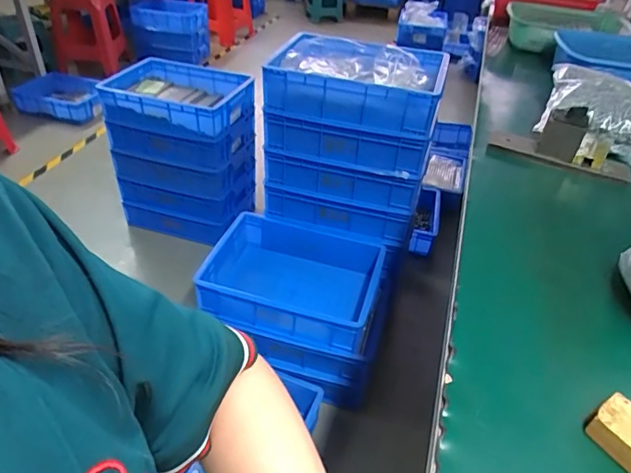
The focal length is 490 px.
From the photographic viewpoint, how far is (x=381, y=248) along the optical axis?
1.284 m

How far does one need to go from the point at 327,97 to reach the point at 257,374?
0.884 metres

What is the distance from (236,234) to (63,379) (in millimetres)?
1079

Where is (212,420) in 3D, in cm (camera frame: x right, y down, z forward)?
(-6.6, 11.8, 31.5)

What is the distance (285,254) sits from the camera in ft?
4.479

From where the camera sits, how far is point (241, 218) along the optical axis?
1.273 metres

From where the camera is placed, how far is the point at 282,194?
1294 mm

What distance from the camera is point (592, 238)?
2.116 feet

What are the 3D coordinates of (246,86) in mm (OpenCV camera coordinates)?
(-223, -484, 1585)

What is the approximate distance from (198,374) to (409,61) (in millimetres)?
1029

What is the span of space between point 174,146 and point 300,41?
0.517m

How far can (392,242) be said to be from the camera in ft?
4.182

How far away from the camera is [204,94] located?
1671mm

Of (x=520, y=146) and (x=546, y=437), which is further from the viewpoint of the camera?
(x=520, y=146)

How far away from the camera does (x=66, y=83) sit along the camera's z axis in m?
2.440

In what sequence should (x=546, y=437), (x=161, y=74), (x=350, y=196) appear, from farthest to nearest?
1. (x=161, y=74)
2. (x=350, y=196)
3. (x=546, y=437)

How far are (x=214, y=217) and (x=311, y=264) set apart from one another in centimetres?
42.8

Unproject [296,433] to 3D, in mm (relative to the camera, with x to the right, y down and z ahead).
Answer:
(-12, 129, 321)

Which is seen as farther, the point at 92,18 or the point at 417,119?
the point at 92,18

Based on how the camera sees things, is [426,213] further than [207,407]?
Yes

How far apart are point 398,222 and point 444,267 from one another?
0.472 m

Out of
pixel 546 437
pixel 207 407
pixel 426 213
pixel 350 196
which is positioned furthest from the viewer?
pixel 426 213

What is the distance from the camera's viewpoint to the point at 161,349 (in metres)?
0.272
